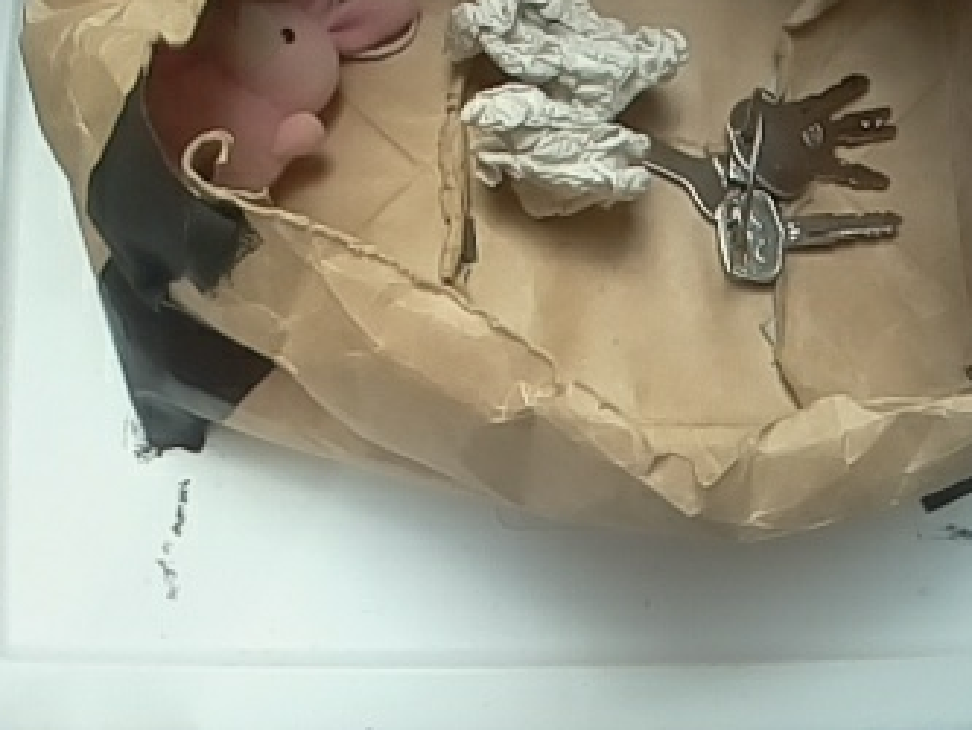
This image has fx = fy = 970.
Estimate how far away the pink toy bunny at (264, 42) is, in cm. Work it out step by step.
Real span ~ 3.8 cm
Edge pixels: (233, 3), (320, 113)
Span in the image = sqrt((320 - 233)**2 + (113 - 3)**2) = 140 px
Depth = focal length * real span / span in the image = 970 * 3.8 / 140 = 26.3 cm
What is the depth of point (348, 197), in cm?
29.5
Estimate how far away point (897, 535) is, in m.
0.29
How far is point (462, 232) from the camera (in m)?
0.29
